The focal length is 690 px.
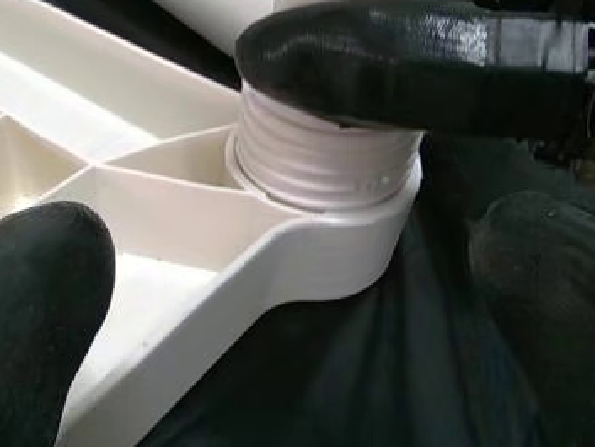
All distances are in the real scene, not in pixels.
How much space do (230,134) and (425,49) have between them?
0.234 ft

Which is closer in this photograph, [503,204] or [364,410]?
[503,204]

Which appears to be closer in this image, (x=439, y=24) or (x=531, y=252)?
(x=531, y=252)

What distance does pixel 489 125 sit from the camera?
13.8 cm

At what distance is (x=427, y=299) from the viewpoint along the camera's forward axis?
0.20 meters

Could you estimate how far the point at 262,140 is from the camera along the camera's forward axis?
16.8 cm

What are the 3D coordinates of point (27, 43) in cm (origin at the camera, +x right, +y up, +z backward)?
(-9.9, 6.6, -23.9)

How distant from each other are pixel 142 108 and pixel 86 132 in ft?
0.07

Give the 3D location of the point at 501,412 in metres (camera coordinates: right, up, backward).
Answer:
(0.050, -0.046, -0.174)

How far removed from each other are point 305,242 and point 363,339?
0.106 ft

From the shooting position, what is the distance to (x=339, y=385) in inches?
6.82

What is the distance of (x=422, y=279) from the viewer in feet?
0.67

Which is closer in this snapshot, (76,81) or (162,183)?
(162,183)

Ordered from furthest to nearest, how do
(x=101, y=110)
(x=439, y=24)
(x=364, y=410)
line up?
(x=101, y=110) → (x=364, y=410) → (x=439, y=24)

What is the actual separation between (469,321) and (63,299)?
5.49 inches

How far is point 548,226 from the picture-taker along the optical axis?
8.6 cm

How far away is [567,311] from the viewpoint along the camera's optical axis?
0.264 ft

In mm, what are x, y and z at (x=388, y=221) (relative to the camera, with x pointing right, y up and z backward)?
(23, 1, -181)

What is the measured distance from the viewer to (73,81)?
9.23 inches

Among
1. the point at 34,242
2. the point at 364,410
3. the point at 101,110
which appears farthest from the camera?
the point at 101,110

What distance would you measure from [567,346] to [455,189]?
15.6 cm

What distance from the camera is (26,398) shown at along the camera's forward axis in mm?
67

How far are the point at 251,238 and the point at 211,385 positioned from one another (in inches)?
1.54
